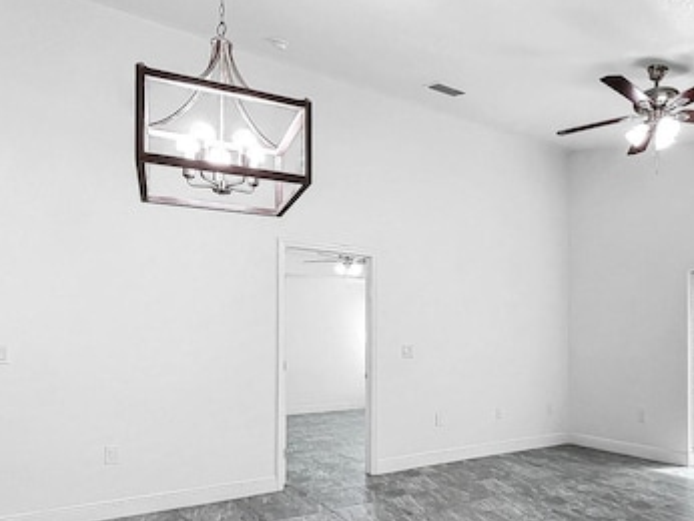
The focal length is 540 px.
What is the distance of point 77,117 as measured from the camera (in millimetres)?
4569

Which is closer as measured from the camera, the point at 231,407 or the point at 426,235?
the point at 231,407

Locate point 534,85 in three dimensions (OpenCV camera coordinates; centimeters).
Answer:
(166, -150, 476)

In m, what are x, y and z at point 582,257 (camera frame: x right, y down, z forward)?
(2.95, -0.04, 6.43)

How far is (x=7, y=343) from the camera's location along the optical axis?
13.7ft

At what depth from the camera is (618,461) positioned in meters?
5.25

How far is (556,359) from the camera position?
6363 millimetres

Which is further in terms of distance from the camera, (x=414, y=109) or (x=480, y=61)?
(x=414, y=109)

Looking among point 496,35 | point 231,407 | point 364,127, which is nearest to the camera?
point 496,35

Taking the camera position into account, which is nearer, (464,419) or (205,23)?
(205,23)

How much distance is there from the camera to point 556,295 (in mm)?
6476

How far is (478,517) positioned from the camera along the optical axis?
378cm

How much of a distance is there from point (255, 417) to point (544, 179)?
14.4 ft

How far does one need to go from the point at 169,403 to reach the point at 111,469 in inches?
24.1

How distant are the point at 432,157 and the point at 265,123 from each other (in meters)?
1.79

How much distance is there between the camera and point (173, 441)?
448cm

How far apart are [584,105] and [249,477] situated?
4.53 meters

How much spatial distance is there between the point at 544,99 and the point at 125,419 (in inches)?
176

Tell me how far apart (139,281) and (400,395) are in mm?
2531

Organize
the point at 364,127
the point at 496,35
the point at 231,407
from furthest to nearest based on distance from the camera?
the point at 364,127, the point at 231,407, the point at 496,35

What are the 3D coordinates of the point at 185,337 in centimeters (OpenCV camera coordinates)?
(-124, 66, 465)

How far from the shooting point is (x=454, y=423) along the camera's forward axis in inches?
221

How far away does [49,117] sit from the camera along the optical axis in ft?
14.7
